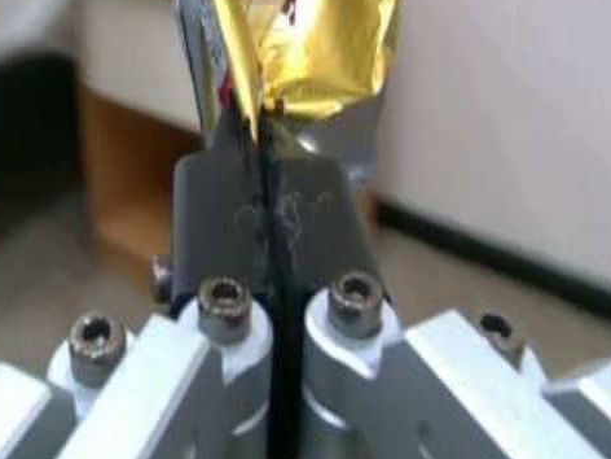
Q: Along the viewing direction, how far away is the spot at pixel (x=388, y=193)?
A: About 1241 millimeters from the camera.
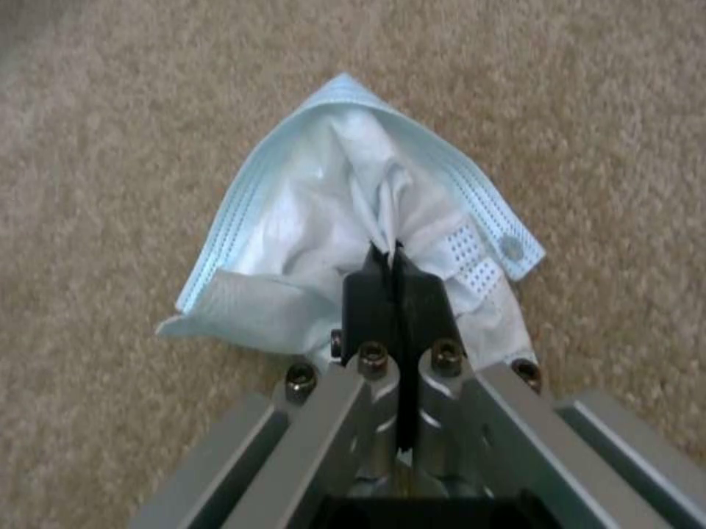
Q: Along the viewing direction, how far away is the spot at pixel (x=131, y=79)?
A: About 180 millimeters from the camera.
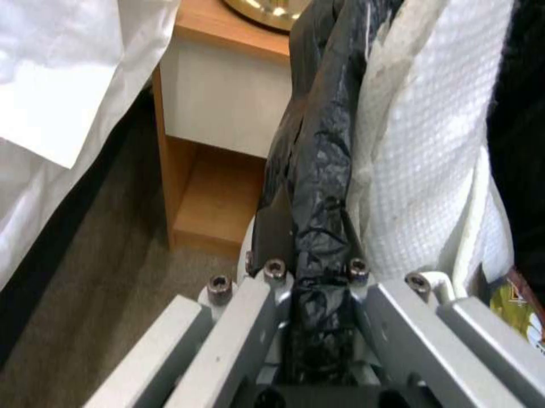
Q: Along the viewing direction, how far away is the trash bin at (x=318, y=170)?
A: About 100 millimeters from the camera.
